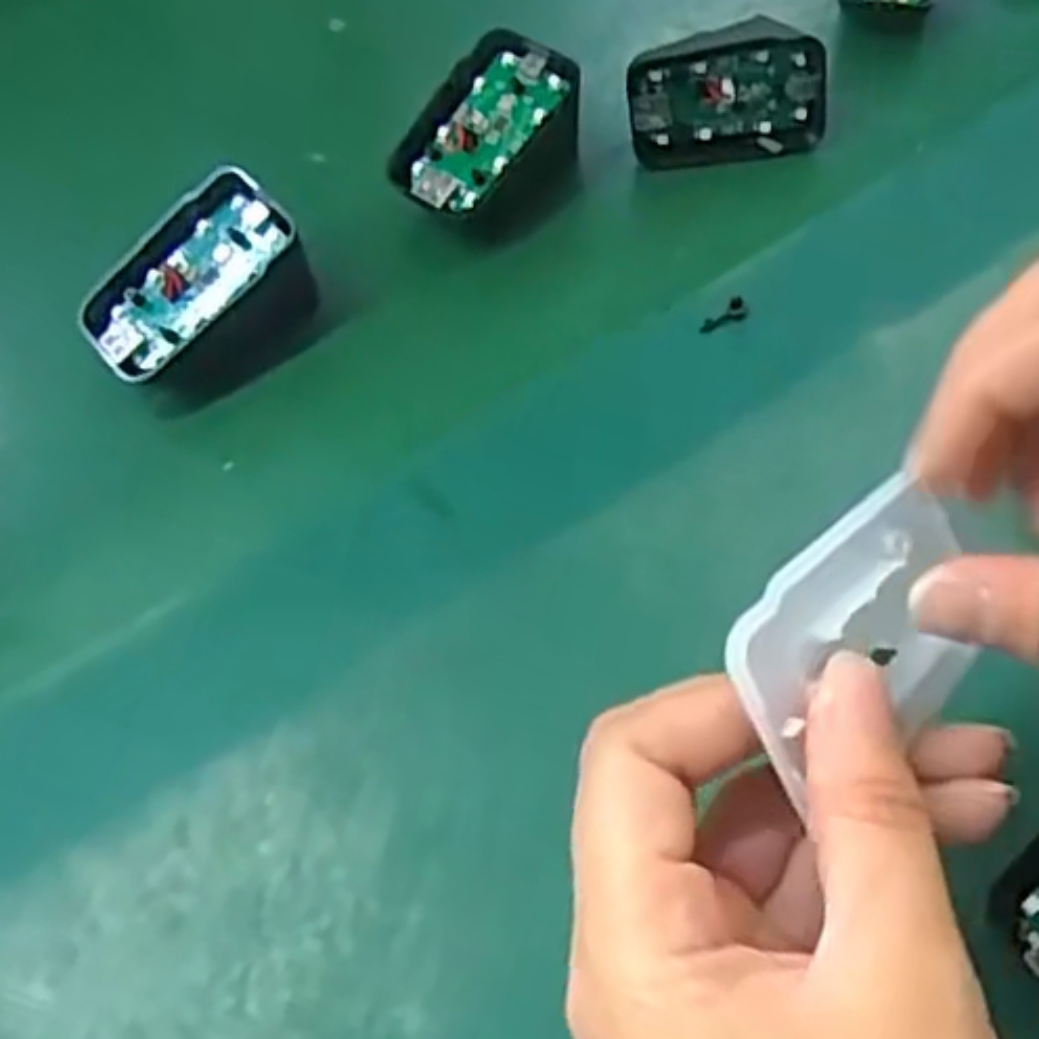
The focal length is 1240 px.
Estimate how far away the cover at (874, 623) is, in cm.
23.5
